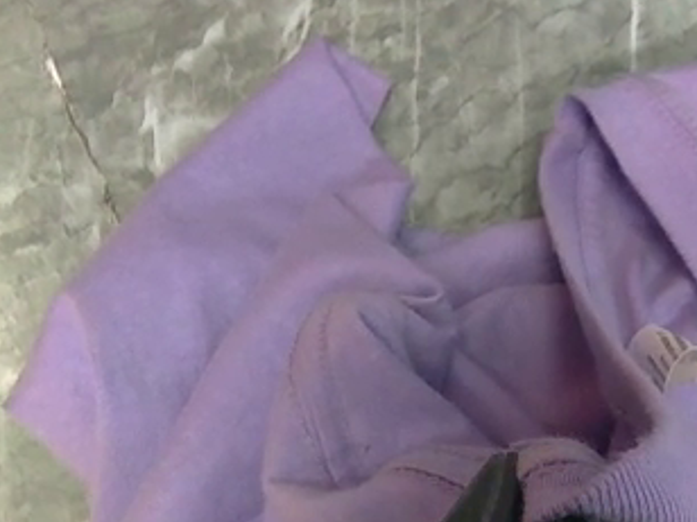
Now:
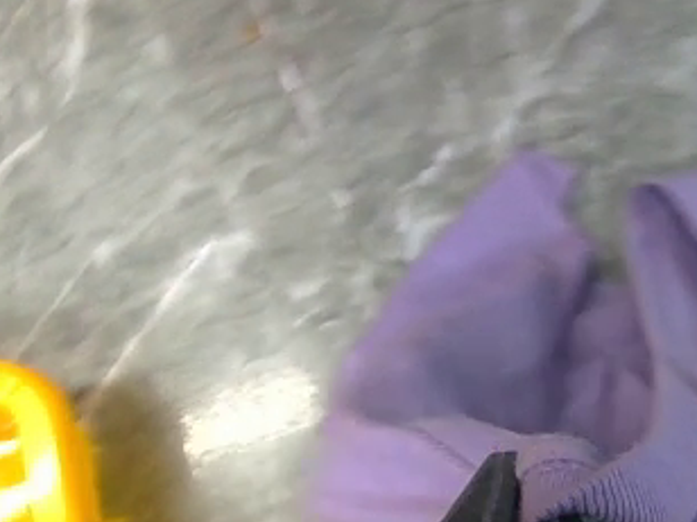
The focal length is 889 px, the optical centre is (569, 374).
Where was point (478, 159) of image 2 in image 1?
[259, 48]
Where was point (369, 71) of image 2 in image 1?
out of view
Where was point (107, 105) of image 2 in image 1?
out of view
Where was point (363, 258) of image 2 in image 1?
[85, 162]
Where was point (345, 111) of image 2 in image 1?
out of view
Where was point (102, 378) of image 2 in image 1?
out of view
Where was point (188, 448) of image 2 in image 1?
out of view
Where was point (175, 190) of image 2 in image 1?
out of view
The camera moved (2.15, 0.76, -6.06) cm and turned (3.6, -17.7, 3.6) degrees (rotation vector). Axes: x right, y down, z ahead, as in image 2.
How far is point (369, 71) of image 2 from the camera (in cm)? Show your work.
In image 1: out of view, so can't triangulate
Estimated depth ≈ 32.1 cm
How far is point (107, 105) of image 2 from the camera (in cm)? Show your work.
In image 1: out of view, so can't triangulate
Estimated depth ≈ 30.6 cm
